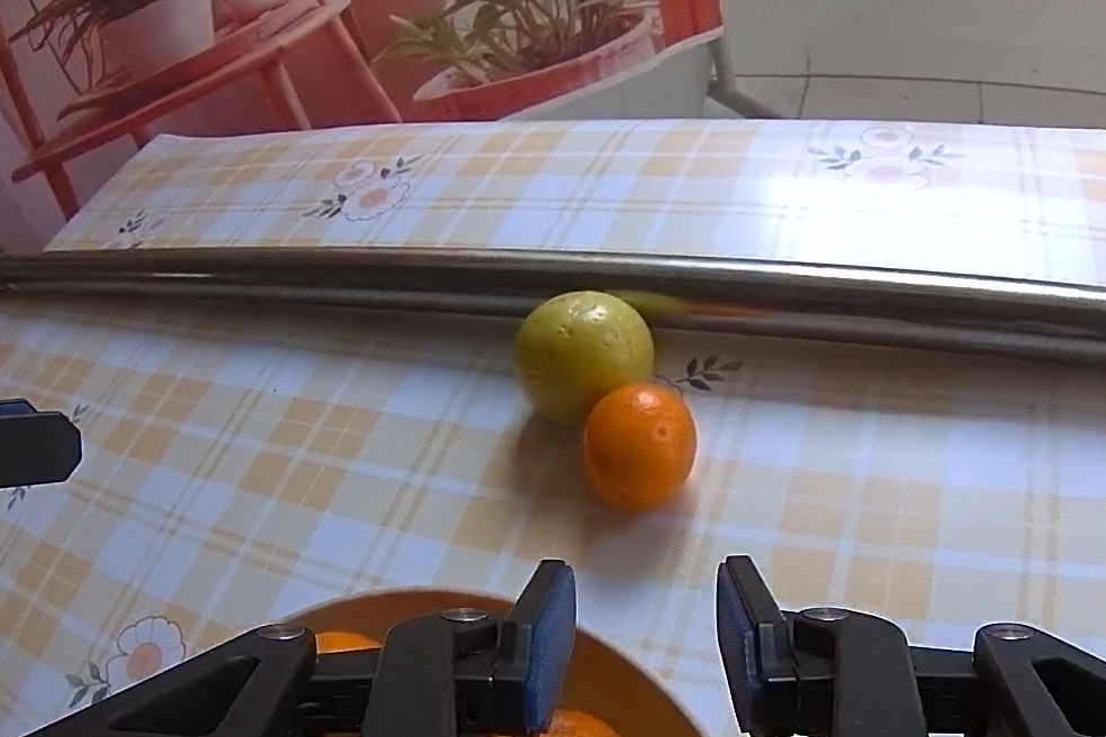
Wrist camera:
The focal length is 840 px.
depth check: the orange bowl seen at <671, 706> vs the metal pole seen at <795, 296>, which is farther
metal pole

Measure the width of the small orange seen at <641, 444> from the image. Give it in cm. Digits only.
3.5

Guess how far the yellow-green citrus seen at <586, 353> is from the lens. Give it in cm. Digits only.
26.7

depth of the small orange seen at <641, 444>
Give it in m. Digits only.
0.244

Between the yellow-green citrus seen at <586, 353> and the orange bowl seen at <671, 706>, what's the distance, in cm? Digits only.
11.8

